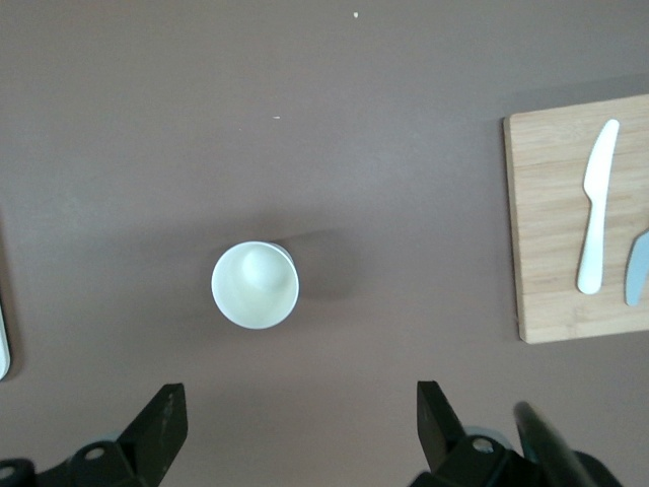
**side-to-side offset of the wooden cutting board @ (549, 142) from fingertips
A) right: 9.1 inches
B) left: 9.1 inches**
A

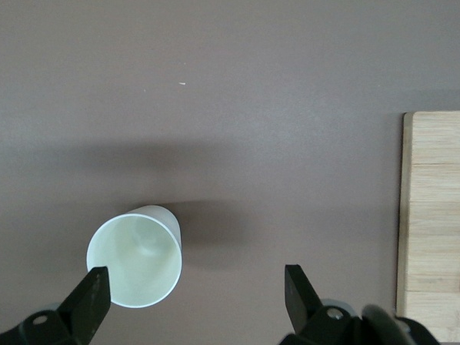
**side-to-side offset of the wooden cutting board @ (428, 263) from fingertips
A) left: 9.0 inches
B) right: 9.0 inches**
B

